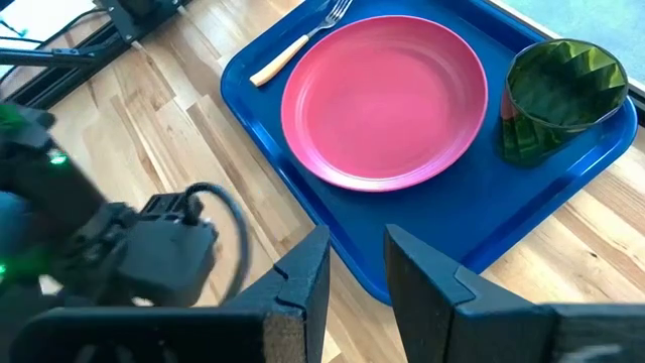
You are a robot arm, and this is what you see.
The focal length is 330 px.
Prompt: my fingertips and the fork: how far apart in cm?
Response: 43.9

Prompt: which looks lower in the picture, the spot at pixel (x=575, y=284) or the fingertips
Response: the spot at pixel (x=575, y=284)

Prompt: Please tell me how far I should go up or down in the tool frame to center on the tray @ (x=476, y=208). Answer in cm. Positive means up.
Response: -10.0

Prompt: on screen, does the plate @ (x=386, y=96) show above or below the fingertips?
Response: above

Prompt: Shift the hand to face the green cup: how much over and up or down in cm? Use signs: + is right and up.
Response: (+22.5, +2.8)

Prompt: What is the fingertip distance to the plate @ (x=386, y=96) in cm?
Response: 35.6

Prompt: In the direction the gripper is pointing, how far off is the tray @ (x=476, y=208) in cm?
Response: 23.7

